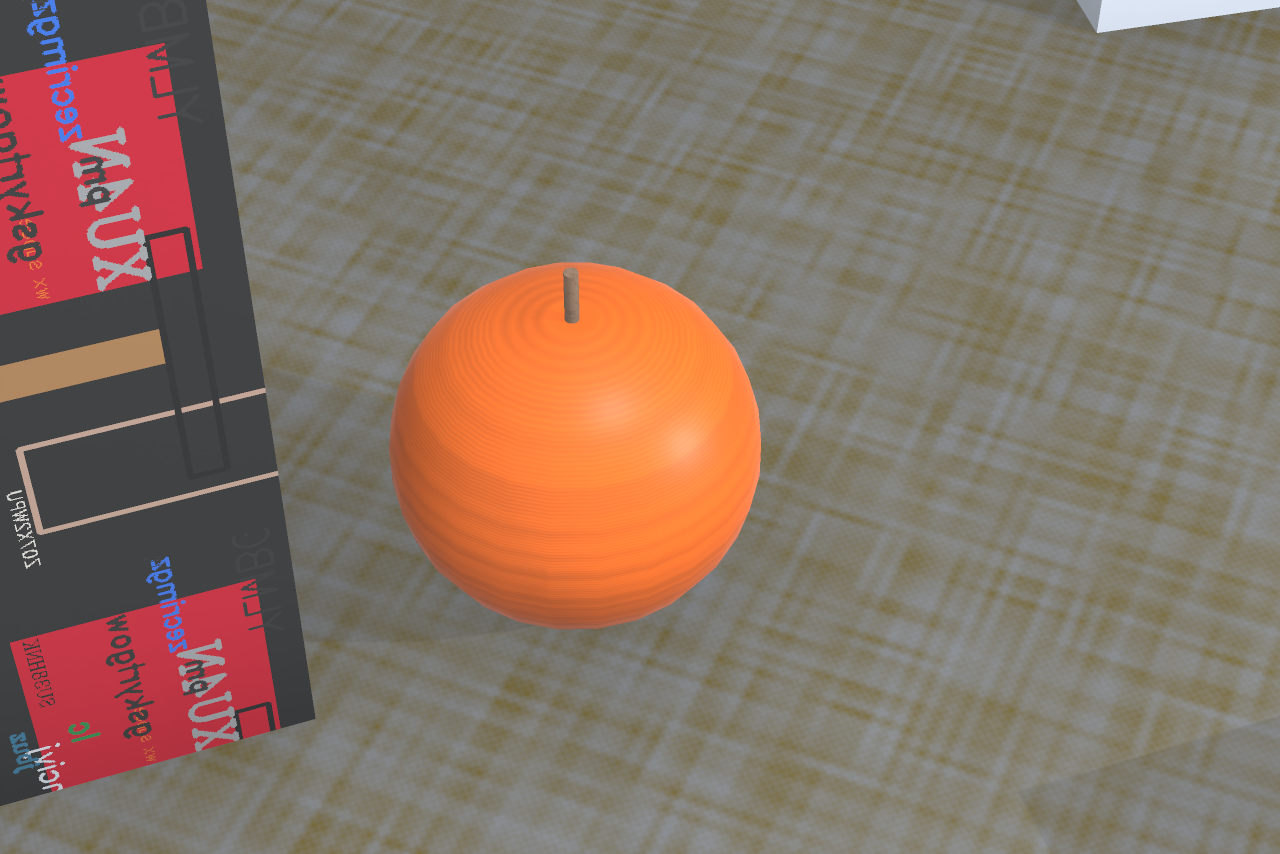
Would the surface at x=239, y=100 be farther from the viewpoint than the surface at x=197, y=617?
Yes.
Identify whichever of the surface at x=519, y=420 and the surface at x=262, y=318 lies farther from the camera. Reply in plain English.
Of the surface at x=519, y=420 and the surface at x=262, y=318, the more remote from the camera is the surface at x=262, y=318.
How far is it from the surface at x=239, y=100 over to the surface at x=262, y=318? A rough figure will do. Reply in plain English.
distance from the surface at x=239, y=100 to the surface at x=262, y=318 is roughly 7 cm
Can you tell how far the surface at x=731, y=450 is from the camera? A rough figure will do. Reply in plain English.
The depth of the surface at x=731, y=450 is 41 cm.
